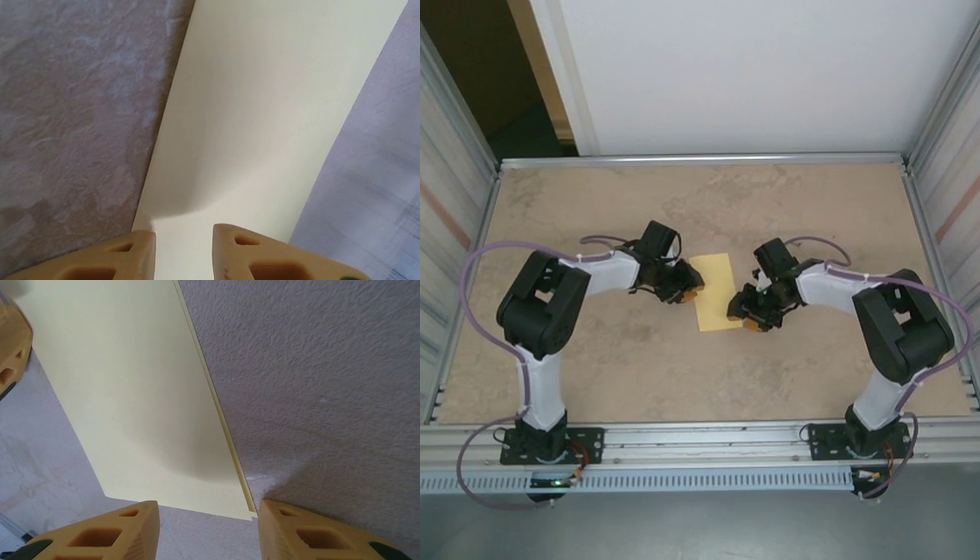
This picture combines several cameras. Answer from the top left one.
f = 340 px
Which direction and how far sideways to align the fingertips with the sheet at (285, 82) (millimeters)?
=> Right: 31 millimeters.
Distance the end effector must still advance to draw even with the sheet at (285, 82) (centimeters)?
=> 2.6 centimeters.
